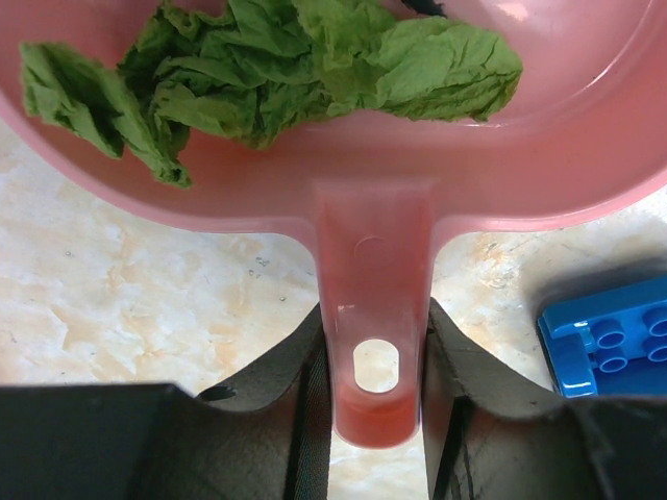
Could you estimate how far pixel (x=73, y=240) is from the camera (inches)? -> roughly 5.9in
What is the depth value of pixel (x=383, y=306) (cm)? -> roughly 10.8cm
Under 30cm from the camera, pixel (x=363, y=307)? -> yes
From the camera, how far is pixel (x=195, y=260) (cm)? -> roughly 15.2cm
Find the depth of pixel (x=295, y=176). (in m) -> roughly 0.108m
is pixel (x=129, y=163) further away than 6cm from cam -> yes
